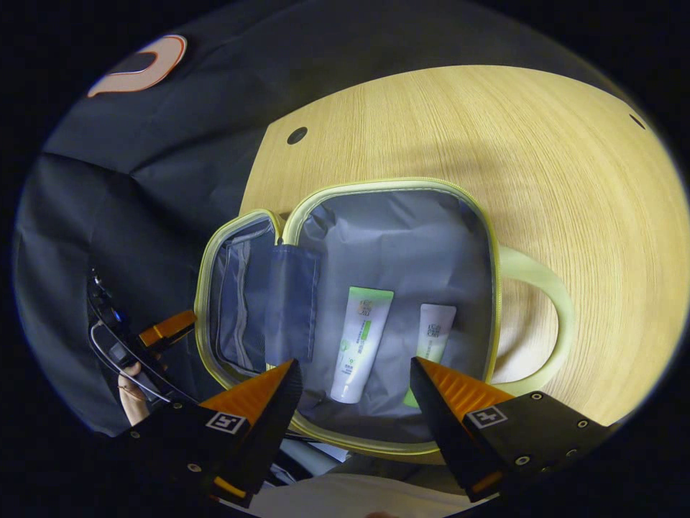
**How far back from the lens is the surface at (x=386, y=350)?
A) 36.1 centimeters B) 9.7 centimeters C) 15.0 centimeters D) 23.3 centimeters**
D

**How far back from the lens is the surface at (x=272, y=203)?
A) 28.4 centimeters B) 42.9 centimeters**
B

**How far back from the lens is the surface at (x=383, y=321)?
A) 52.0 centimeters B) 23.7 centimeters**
B

